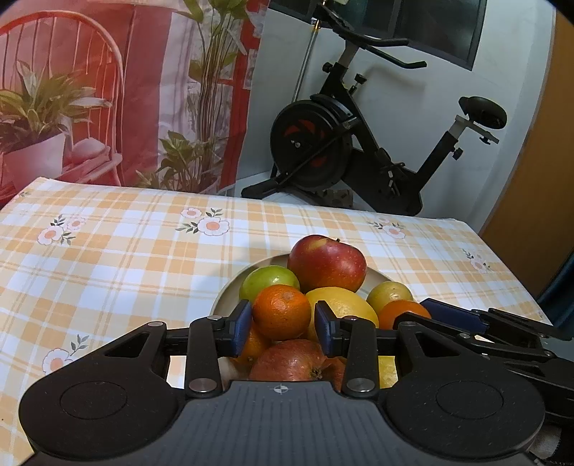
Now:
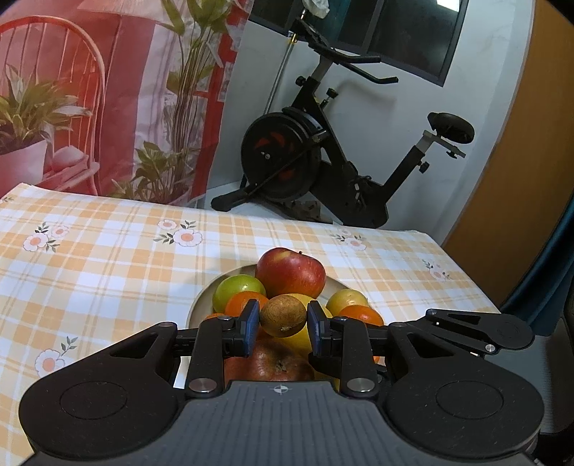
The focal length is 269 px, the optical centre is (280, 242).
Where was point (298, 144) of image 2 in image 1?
[328, 131]
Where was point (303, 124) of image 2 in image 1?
[332, 111]
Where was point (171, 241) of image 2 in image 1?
[195, 230]
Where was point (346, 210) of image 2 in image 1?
[379, 198]
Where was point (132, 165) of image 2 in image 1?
[157, 155]
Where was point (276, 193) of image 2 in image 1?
[308, 182]
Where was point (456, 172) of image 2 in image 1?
[490, 159]
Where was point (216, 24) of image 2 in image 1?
[236, 11]
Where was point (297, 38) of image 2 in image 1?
[320, 24]
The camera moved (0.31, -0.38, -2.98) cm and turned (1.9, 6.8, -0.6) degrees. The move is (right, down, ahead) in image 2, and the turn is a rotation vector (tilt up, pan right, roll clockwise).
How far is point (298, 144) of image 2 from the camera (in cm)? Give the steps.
Same point in image 1: (328, 131)
Lens distortion: too large to triangulate
Estimated depth ≈ 120.8 cm
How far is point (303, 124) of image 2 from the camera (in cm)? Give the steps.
Same point in image 1: (332, 111)
Lens distortion: too large to triangulate
Estimated depth ≈ 118.0 cm
